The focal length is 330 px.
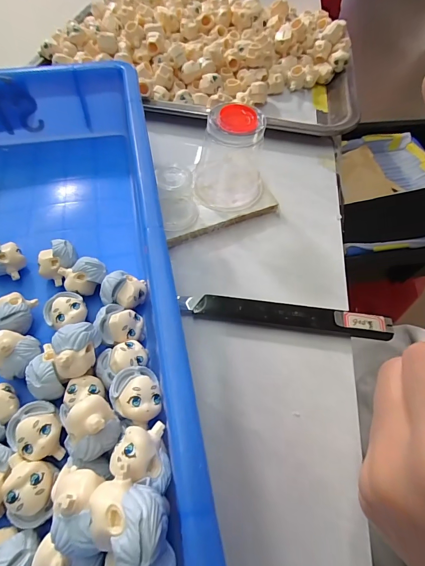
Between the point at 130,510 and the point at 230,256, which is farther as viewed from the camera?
the point at 230,256

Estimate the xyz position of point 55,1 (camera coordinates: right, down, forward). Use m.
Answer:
(-0.316, -0.566, 0.598)

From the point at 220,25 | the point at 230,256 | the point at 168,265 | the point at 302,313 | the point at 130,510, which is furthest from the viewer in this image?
the point at 220,25

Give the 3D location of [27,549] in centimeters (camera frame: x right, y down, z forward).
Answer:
(-7.4, 10.6, 13.2)

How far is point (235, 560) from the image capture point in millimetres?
152

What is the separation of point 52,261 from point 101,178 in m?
0.100

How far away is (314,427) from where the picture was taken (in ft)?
0.623

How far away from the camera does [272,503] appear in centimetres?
16.9

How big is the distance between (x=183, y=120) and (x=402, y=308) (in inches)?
20.97

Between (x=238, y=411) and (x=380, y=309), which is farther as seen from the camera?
(x=380, y=309)

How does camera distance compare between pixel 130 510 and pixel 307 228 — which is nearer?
pixel 130 510

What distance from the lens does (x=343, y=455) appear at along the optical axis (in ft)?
0.612

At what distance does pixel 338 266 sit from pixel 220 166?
12.6cm

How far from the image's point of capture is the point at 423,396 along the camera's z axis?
0.114 metres

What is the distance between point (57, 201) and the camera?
248 mm

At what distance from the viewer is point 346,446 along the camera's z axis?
188 mm

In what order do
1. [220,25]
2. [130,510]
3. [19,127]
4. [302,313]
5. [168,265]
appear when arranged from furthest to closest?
[220,25] → [19,127] → [302,313] → [168,265] → [130,510]

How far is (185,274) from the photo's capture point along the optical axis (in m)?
0.230

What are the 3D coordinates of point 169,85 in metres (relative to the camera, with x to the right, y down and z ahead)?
(-0.045, -0.203, 0.322)

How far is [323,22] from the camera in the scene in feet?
1.285

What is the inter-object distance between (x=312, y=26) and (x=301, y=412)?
1.405ft

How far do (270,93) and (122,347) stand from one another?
32.6 cm

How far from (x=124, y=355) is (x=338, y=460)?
0.125 m
